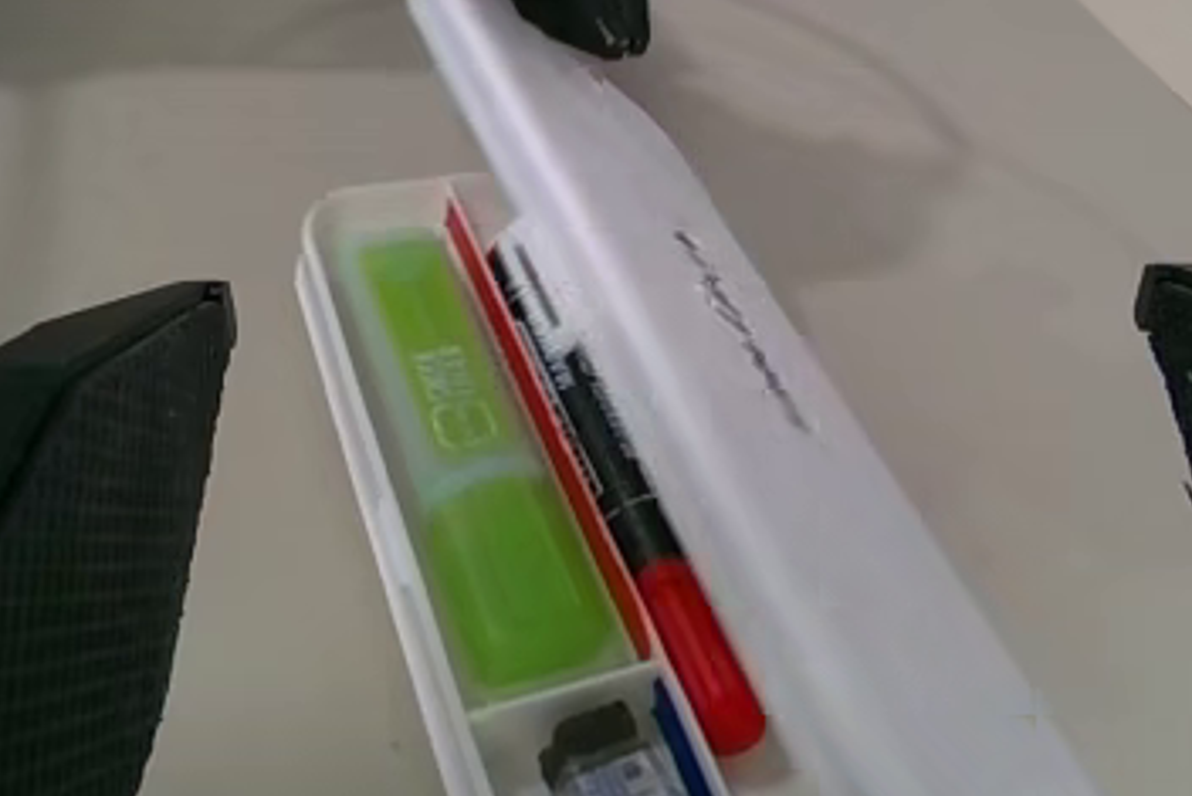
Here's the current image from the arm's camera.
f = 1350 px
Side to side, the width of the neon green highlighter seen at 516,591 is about 2.5 cm.
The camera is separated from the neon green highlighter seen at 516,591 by 24.3 cm.
